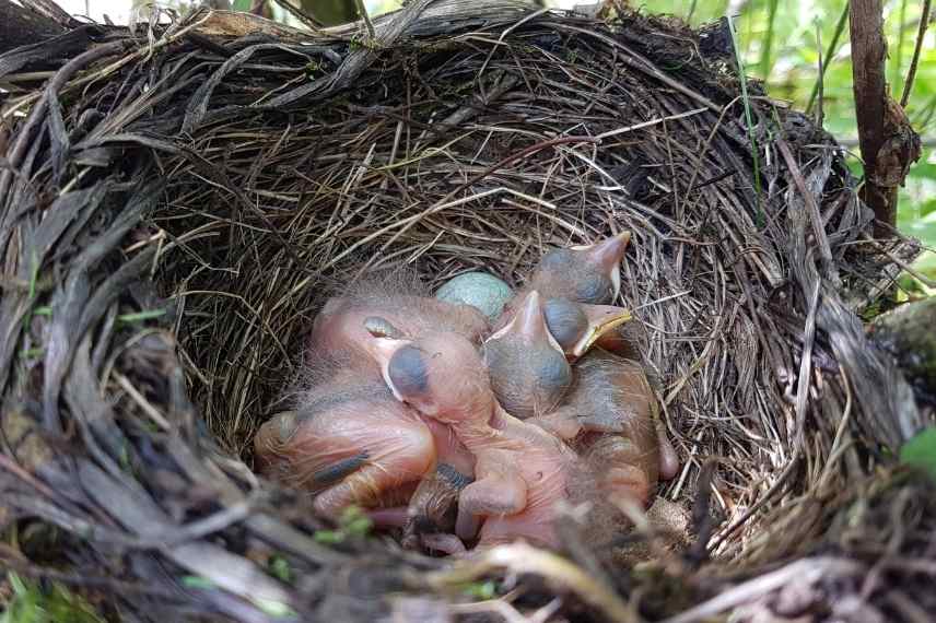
What width must the gripper clear to close on the green grass blade @ (748, 120)? Reply in plain English.
Roughly 2 mm.
At what distance from the camera does the green grass blade @ (748, 120) appear? Reply in plain English.
298 mm or so.
